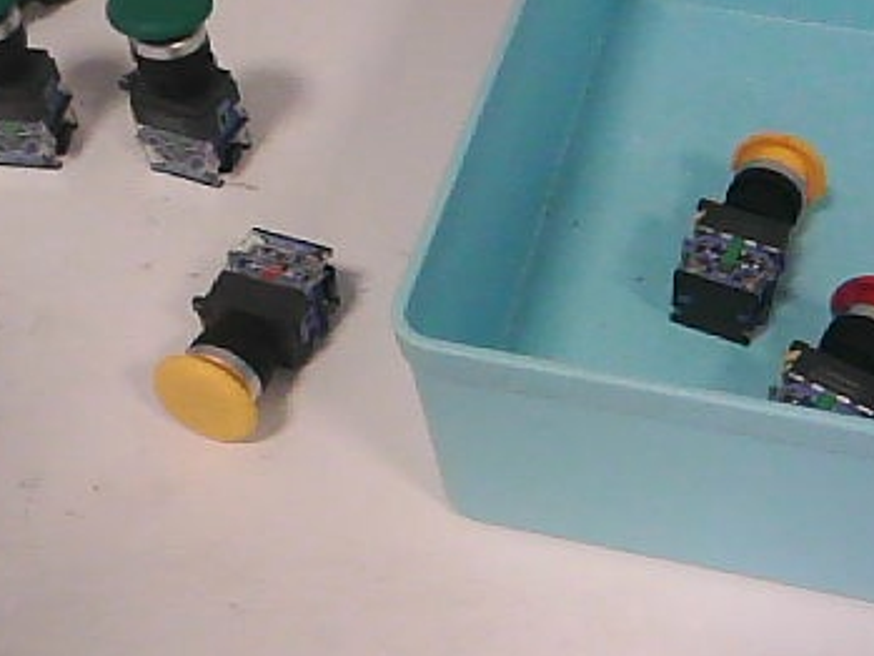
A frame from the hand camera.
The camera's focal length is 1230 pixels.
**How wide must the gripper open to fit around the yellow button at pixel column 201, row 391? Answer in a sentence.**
Width-wise, the yellow button at pixel column 201, row 391 comes in at 37 mm.

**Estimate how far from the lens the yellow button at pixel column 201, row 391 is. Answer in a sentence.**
Relative to the camera, the yellow button at pixel column 201, row 391 sits at a depth of 422 mm.

